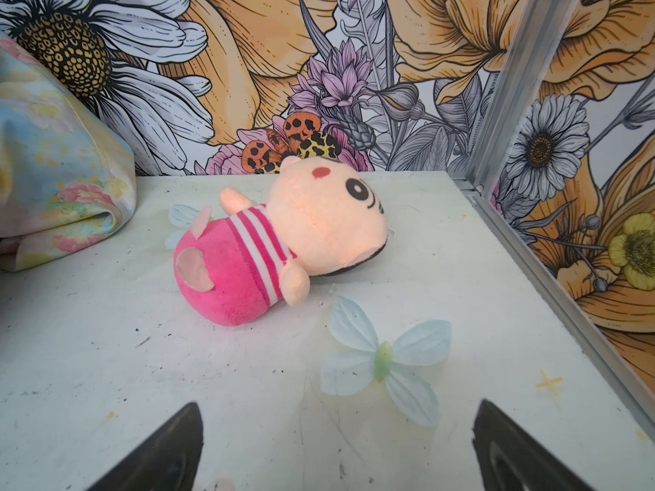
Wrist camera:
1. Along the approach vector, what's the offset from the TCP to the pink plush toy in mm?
117 mm
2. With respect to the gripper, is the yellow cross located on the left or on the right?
right
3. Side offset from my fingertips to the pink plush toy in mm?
62 mm left
